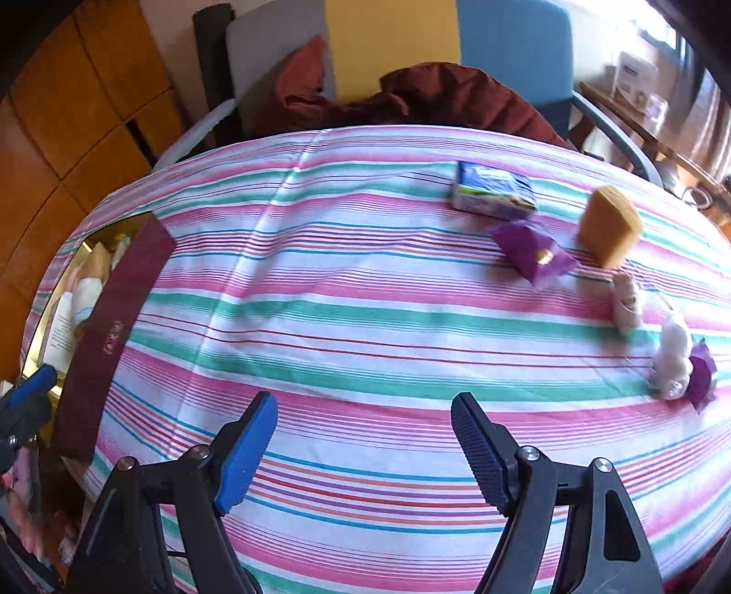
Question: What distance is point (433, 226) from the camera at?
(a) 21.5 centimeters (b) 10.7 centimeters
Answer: (a) 21.5 centimeters

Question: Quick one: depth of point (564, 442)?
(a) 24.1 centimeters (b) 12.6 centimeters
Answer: (b) 12.6 centimeters

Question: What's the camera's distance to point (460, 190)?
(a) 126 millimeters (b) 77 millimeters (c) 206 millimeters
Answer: (c) 206 millimeters

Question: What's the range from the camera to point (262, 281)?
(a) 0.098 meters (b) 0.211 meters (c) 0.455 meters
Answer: (b) 0.211 meters

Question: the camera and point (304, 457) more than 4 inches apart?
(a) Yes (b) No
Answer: (a) Yes

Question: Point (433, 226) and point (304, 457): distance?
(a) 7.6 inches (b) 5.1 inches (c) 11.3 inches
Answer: (a) 7.6 inches

